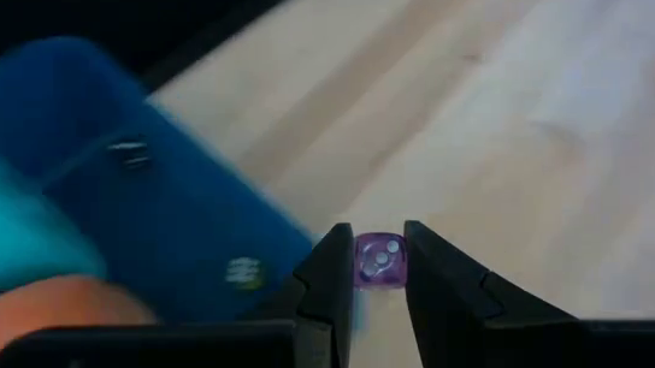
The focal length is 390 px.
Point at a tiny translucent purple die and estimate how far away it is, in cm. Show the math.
Position in the image: (378, 261)
Edges: (380, 232), (380, 288)
Size in pixels = 288 - 232 = 56 px
Physical size ≈ 1.4 cm
Distance from the camera = focal length * physical size / size in pixels = 390 * 1.4 / 56 = 9.8 cm
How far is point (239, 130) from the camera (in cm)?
23.8
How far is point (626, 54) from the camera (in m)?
0.29
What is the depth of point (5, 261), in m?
0.13
